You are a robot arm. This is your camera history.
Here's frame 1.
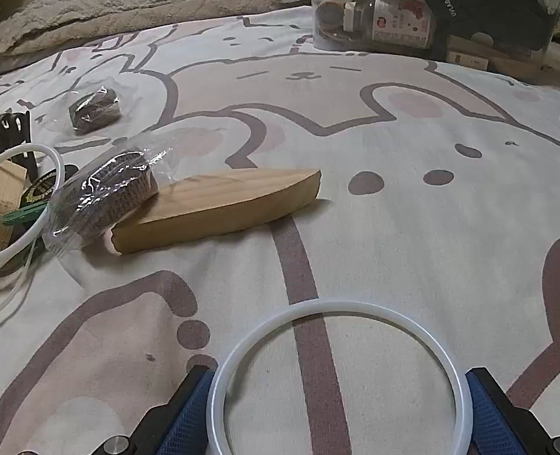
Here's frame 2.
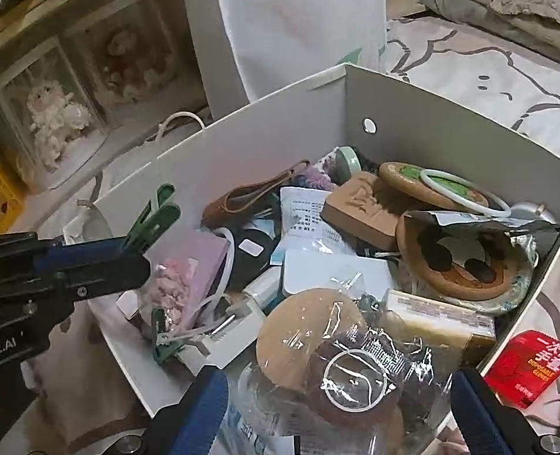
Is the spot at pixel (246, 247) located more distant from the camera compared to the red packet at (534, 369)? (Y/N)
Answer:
Y
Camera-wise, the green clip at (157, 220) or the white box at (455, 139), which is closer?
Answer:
The green clip
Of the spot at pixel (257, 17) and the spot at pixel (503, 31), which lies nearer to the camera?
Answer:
The spot at pixel (257, 17)
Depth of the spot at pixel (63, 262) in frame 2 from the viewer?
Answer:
6 in
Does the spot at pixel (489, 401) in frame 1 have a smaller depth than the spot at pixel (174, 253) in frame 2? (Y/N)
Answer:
Y
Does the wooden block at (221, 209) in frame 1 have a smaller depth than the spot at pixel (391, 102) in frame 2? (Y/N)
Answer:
Y
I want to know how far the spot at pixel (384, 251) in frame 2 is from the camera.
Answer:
10 in
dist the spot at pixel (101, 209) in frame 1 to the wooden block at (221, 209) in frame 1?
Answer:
2 in
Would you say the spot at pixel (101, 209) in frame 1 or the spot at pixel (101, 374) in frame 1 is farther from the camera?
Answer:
The spot at pixel (101, 209) in frame 1
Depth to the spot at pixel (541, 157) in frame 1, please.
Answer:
8 in
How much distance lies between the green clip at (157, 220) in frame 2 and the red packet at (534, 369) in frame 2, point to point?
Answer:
10 in
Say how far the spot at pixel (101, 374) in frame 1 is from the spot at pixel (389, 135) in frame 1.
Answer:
8 in
